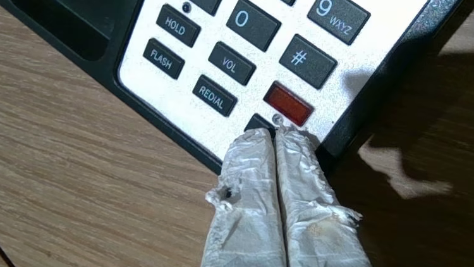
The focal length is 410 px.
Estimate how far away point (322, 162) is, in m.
0.121
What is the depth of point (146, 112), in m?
0.140
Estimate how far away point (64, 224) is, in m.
0.204
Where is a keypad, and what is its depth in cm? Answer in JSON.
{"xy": [267, 26], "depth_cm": 11.2}
